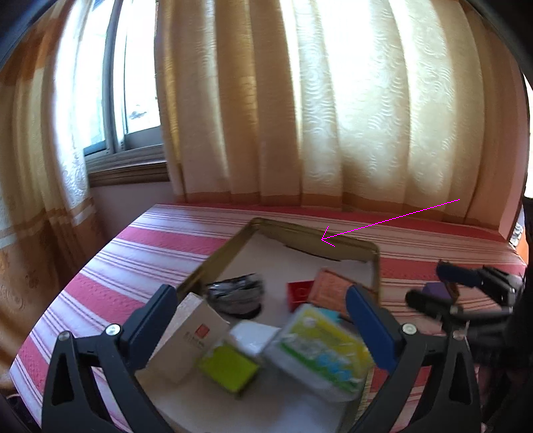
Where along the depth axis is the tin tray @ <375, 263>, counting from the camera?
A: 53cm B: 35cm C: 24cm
C
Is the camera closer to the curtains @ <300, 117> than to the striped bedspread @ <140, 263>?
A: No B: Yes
A
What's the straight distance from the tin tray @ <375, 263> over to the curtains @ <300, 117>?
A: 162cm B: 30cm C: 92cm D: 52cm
B
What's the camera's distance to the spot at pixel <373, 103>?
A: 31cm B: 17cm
A
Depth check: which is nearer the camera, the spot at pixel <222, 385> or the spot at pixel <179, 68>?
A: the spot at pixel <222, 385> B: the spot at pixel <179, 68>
A
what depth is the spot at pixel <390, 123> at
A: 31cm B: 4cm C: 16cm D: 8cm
A
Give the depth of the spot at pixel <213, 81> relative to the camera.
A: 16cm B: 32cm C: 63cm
B
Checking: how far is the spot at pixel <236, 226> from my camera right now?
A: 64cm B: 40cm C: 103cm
B
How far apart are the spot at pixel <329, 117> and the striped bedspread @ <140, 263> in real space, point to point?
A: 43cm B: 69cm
A
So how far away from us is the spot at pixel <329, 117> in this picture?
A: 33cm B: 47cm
A
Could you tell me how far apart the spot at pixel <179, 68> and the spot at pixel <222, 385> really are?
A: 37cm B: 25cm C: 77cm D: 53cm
D
